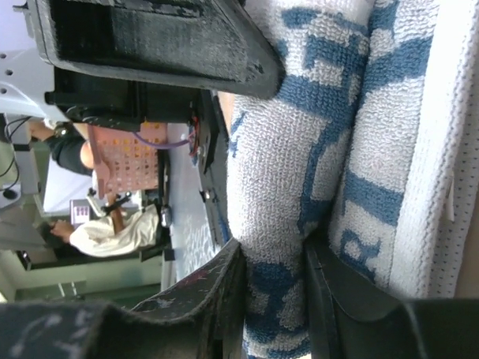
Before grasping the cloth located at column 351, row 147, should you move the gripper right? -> Yes.
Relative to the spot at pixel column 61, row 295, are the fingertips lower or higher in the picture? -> Higher.
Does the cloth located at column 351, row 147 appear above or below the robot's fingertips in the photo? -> Above.
